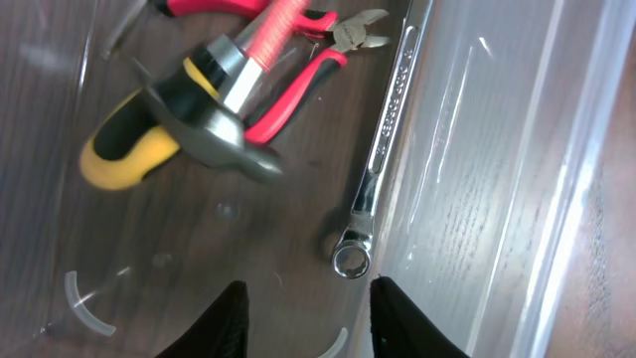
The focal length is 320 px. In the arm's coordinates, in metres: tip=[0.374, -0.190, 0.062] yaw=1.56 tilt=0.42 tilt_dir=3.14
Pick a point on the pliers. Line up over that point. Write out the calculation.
Pliers: at (348, 35)
Going straight down, the gripper lands at: (319, 239)
Offset right in the image ≈ 0.013 m
Offset up in the image ≈ 0.099 m
Image right, in the arm's axes = (cos(yaw), sin(yaw)) = (cos(1.56), sin(1.56)) = (0.011, 1.000)
Image up, in the arm's axes = (-sin(yaw), cos(yaw)) = (-1.000, 0.011)
Move = offset right × image right + offset up × image up = 0.013 × (0.011, 1.000) + 0.099 × (-1.000, 0.011) = (-0.099, 0.014) m
Target = tip + move = (0.374, -0.190) + (-0.099, 0.014) = (0.275, -0.176) m
Distance to move = √((-0.099)² + 0.014²) = 0.100 m
Lined up to begin with (within 0.02 m)? 0.100 ≥ 0.02, so no
